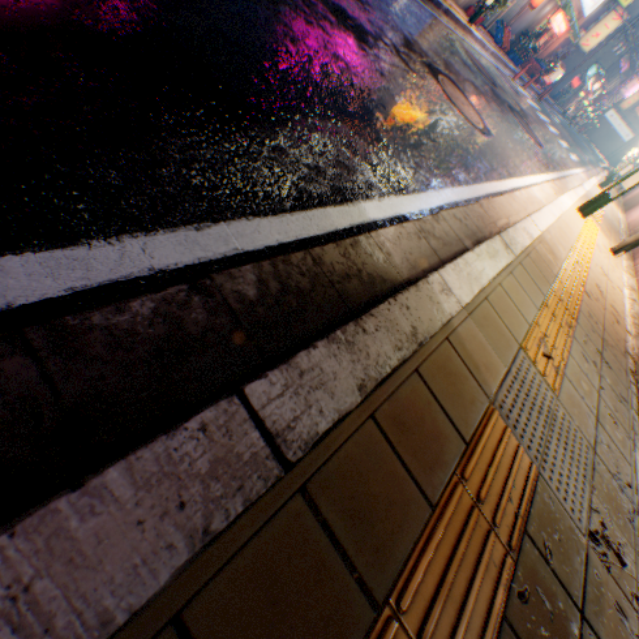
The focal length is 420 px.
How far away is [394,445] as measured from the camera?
127 cm

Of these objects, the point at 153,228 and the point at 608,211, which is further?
the point at 608,211

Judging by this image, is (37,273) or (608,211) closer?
(37,273)

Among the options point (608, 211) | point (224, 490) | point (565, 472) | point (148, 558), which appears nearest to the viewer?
point (148, 558)

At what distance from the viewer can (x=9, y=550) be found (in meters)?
0.66

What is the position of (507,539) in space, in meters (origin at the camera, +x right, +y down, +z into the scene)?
(0.63, 0.72, 1.39)

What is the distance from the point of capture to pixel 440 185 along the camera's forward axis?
3474 mm

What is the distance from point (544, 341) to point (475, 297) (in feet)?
2.29

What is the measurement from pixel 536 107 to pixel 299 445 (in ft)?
75.0

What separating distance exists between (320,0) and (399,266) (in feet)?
11.0

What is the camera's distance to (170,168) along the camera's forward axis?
1.55m

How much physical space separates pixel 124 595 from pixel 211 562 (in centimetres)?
15

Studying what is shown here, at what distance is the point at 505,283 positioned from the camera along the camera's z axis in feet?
8.69

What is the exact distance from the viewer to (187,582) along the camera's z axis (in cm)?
78

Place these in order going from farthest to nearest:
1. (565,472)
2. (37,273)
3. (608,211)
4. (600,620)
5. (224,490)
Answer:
(608,211) > (565,472) > (600,620) > (37,273) > (224,490)

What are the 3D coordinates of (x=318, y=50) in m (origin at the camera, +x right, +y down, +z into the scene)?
(0.00, -2.15, 3.21)

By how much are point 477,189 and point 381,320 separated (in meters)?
3.33

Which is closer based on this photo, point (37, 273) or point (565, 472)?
point (37, 273)

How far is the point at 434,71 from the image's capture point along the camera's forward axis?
6075 millimetres

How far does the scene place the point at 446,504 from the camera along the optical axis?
1.28m

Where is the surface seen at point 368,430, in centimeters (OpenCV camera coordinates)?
(15, 32, 124)

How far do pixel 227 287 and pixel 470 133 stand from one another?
523cm

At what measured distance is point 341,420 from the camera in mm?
1187
